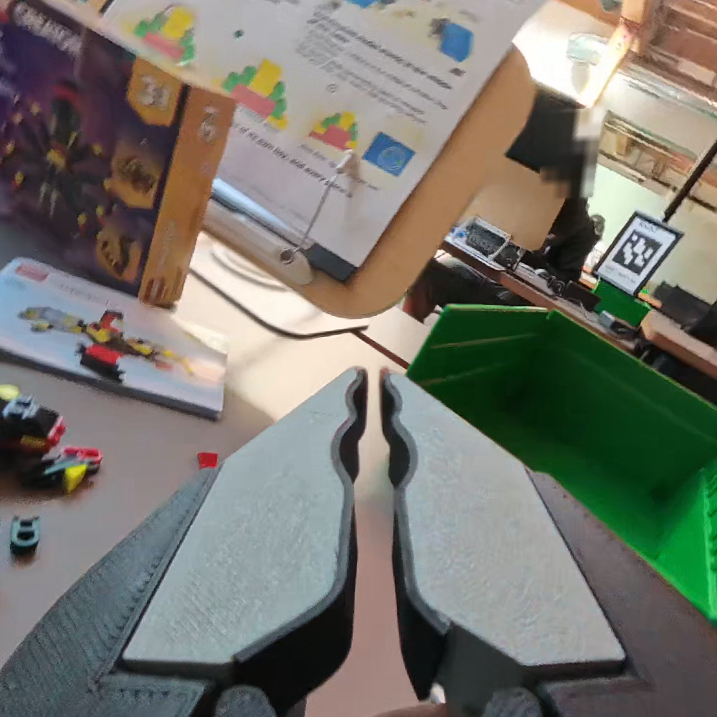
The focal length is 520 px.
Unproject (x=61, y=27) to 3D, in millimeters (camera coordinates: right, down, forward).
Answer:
(-169, -182, 333)

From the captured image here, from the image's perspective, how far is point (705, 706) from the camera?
5.3 cm

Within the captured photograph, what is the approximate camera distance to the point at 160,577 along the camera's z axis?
0.072 metres

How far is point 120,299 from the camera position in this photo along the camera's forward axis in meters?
0.351

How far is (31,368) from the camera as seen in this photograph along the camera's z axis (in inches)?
10.22

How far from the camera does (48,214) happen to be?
1.214ft

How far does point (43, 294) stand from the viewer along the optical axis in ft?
1.035

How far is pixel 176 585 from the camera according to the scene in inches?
2.78

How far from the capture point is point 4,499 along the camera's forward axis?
0.616 ft

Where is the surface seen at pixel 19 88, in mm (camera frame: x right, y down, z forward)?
(-209, -158, 355)
